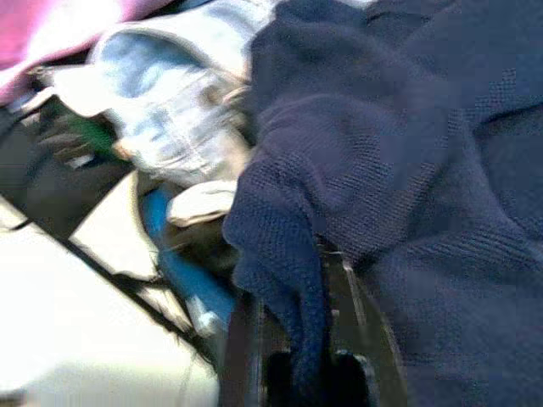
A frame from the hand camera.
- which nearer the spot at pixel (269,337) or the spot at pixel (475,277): The spot at pixel (269,337)
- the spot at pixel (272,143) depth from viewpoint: 9 cm
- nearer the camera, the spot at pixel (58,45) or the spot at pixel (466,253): The spot at pixel (466,253)
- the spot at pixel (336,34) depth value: 14 cm
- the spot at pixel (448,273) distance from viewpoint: 9 cm
